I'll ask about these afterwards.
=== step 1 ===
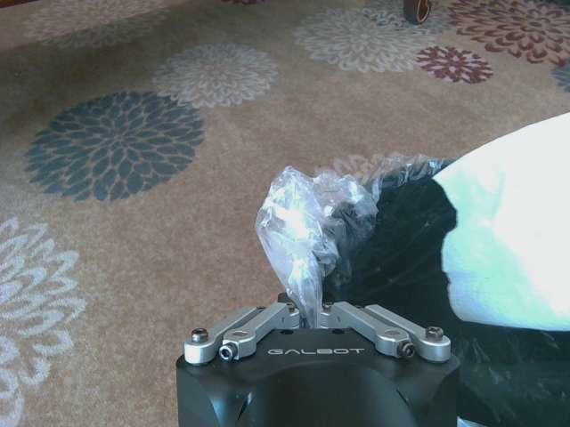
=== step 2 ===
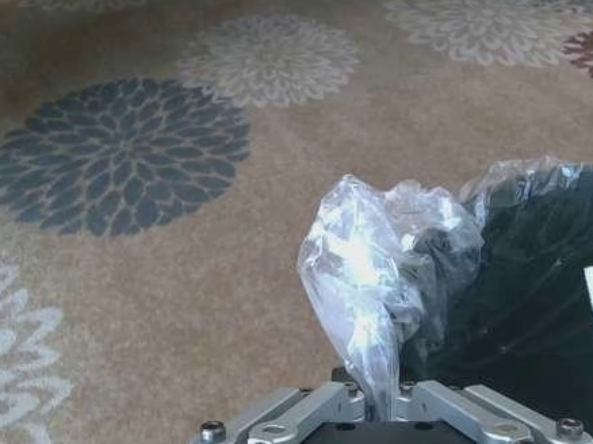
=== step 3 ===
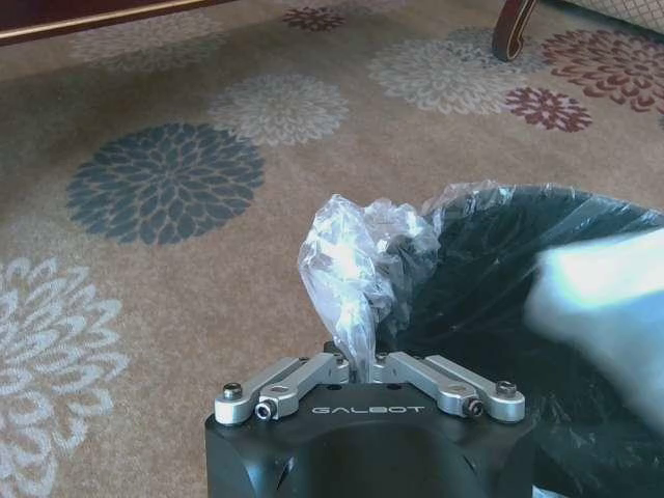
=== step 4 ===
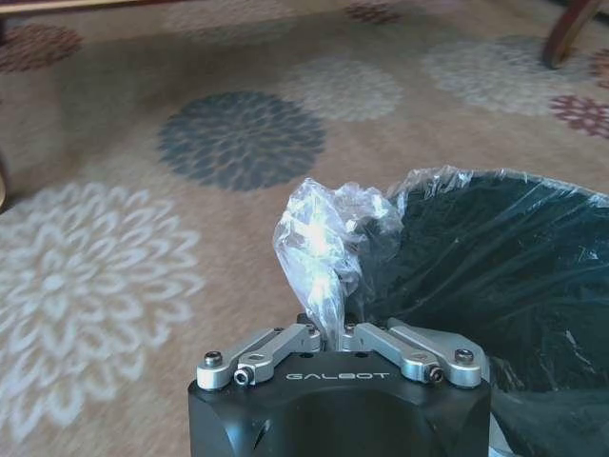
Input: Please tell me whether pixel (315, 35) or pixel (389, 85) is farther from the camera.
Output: That's pixel (315, 35).
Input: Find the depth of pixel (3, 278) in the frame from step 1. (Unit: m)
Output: 0.557 m.
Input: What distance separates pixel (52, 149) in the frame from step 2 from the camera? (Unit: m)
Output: About 0.845 m from the camera.
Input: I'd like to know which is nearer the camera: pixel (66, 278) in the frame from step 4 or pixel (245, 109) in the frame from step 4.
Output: Should be pixel (66, 278) in the frame from step 4.
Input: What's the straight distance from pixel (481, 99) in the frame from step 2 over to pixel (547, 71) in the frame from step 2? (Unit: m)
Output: About 0.180 m apart.
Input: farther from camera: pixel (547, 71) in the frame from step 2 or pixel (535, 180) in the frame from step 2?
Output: Looks like pixel (547, 71) in the frame from step 2.
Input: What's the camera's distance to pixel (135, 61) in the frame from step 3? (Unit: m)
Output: Depth: 1.122 m.
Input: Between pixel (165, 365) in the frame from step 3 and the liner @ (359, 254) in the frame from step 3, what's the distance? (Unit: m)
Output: I'd say 0.465 m.
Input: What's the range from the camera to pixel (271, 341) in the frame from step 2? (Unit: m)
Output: I'd estimate 0.599 m.
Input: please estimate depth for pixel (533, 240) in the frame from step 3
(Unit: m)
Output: It's roughly 0.229 m from the lens.
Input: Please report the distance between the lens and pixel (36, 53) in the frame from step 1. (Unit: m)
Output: About 1.003 m.
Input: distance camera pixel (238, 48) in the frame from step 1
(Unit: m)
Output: Around 1.043 m.
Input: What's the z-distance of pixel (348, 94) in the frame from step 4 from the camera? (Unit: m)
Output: Maybe 0.996 m.
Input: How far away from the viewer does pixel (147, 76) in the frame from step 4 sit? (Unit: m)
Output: Estimated at 0.988 m.
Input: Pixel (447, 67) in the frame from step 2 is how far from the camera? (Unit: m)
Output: Looks like 0.996 m.
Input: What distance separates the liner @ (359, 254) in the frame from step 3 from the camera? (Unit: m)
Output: Maybe 0.188 m.
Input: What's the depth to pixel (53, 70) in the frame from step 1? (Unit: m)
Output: Its depth is about 0.947 m.
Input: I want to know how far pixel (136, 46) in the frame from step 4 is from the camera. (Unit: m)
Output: Pixel (136, 46) in the frame from step 4 sits about 1.094 m away.
